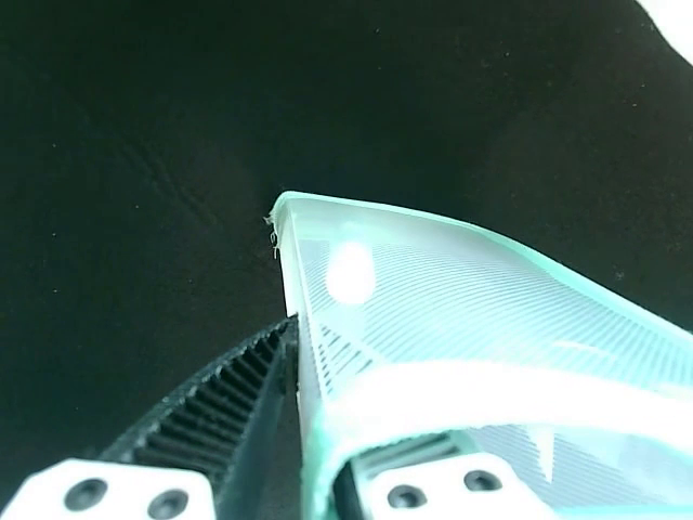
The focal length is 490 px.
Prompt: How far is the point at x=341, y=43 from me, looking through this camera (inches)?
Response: 11.7

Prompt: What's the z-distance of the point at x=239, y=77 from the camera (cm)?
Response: 28.7

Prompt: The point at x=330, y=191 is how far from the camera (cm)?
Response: 28.6

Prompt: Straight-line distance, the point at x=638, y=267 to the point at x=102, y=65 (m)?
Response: 0.341

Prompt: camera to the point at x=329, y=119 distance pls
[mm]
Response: 291

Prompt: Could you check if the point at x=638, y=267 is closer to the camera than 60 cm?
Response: Yes.

